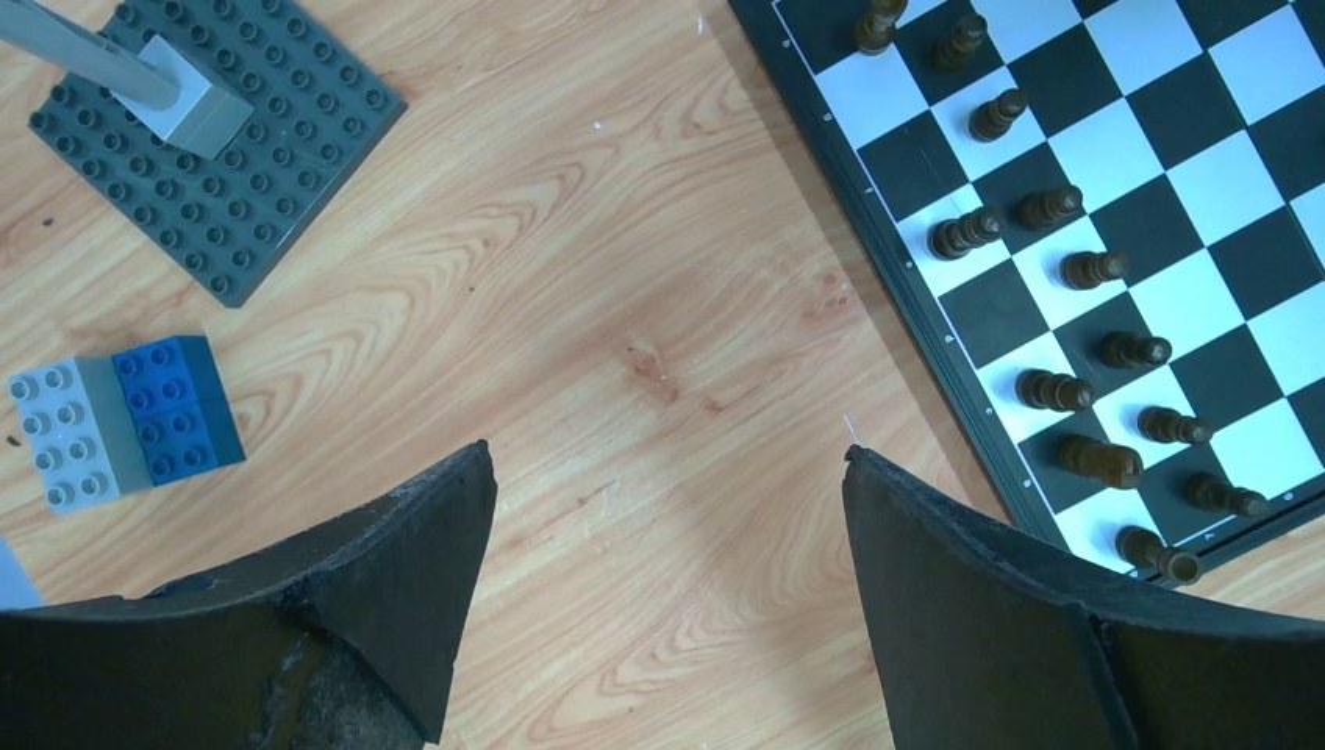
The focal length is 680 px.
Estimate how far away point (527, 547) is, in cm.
32.2
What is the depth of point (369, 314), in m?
0.320
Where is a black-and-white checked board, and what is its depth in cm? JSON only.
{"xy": [1171, 85], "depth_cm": 27.5}
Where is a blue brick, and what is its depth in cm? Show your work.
Location: (186, 436)
Opposite edges: (178, 407), (198, 472)
Size in pixels = √((198 − 178)² + (472 − 407)²) = 68 px
Physical size ≈ 3.1 cm
Depth = focal length × physical size / size in pixels = 680 × 3.1 / 68 = 31.0 cm
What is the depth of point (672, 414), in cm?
31.5
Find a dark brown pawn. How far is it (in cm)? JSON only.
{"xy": [1142, 550], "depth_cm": 27.5}
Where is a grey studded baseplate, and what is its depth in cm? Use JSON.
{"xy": [222, 210], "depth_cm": 31.2}
